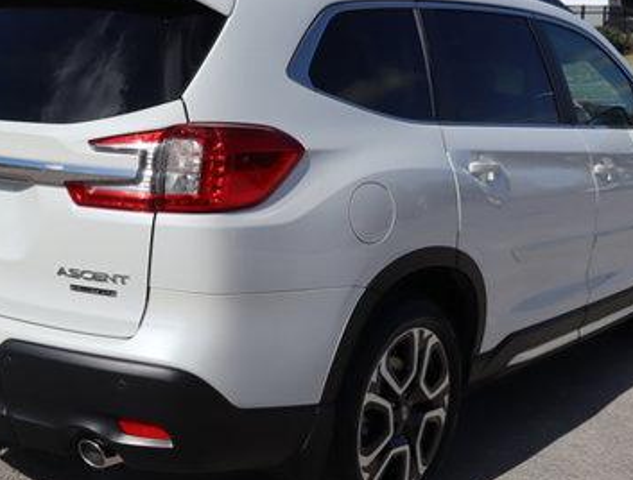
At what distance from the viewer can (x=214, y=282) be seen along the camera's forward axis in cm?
279

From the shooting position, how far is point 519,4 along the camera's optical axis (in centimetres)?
435

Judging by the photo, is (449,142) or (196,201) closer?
(196,201)

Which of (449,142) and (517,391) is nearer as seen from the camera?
(449,142)

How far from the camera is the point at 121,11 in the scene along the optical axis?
3011mm

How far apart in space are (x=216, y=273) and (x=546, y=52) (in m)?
2.24

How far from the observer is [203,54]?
289cm

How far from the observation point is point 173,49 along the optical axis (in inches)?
114

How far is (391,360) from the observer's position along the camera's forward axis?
11.3ft

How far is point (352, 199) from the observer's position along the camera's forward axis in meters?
3.06

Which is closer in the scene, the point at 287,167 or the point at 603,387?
the point at 287,167

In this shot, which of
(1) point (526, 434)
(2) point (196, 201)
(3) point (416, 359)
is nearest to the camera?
(2) point (196, 201)

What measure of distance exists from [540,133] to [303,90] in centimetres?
143

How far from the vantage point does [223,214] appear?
278cm

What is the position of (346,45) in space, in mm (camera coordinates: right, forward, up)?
(96, 3294, 617)

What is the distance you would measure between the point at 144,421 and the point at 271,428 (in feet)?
1.23

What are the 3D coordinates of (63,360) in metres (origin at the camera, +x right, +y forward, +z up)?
(-0.70, 2.87, -0.34)

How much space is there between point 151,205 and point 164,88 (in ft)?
1.09

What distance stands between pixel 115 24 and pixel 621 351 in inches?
145

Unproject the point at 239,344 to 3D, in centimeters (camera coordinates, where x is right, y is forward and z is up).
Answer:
(-21, 285, -29)

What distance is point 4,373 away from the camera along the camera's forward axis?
9.72 ft

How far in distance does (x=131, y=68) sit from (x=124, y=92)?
8cm

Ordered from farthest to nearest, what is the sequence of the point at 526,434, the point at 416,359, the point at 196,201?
the point at 526,434, the point at 416,359, the point at 196,201
